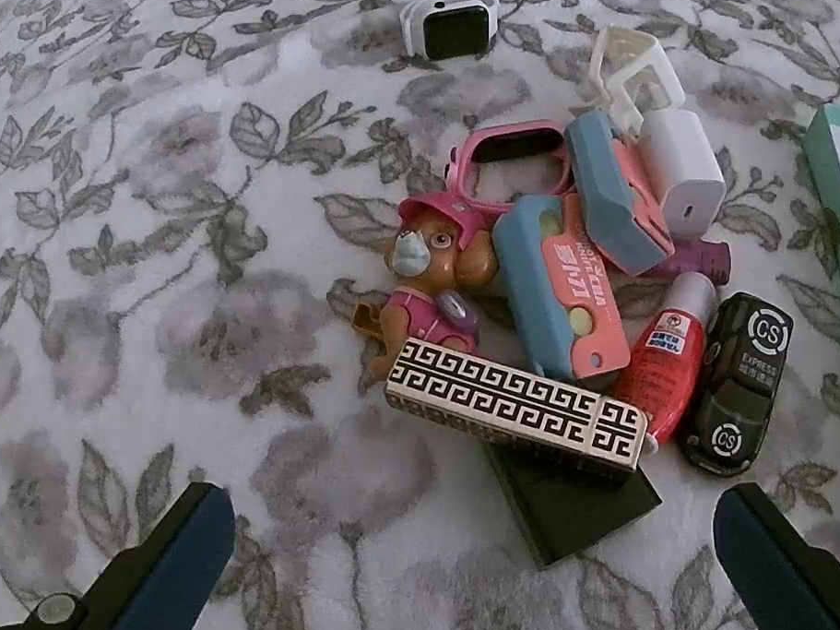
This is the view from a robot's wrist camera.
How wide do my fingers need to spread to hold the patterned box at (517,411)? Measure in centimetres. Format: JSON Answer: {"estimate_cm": 2.2}
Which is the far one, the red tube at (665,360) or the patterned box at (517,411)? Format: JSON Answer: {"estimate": "red tube"}
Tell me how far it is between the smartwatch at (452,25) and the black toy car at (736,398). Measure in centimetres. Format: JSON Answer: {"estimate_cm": 23.1}
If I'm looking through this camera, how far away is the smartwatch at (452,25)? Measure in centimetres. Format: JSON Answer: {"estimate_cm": 27.4}
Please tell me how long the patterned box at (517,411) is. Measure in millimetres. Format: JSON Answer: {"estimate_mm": 79}
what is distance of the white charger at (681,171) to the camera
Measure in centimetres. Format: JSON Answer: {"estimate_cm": 20.4}
